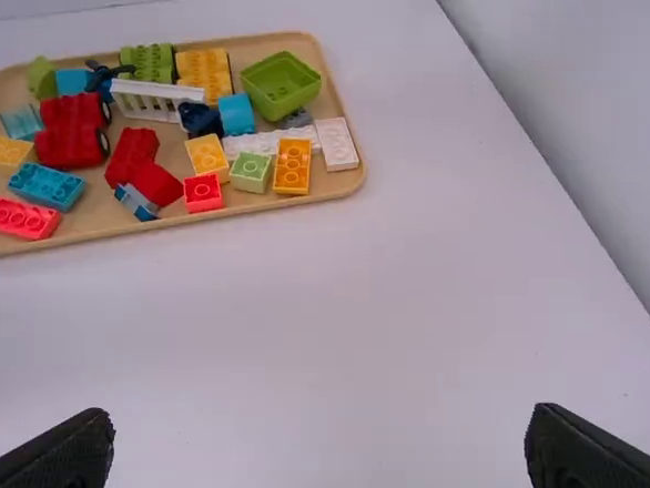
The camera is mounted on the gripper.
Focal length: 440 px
1. Viewed in portrait after an anticlockwise quarter-turn, does the yellow block at (205, 154) lie toward the top or bottom? Answer in JSON.
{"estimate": "bottom"}
2. Would moving the gripper left in the camera's view bring it closer to the yellow block at (205, 154)? Answer in JSON.
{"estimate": "yes"}
3. In a mirror-image copy of this picture, where would the orange-yellow block at (292, 169) be relative to the wheel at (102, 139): left or right? Answer in JSON.
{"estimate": "left"}
4. If a robot asked for the rightmost of the orange-yellow block at (292, 169) and the wheel picked the orange-yellow block at (292, 169), did it make a mistake? Answer in JSON.
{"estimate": "no"}
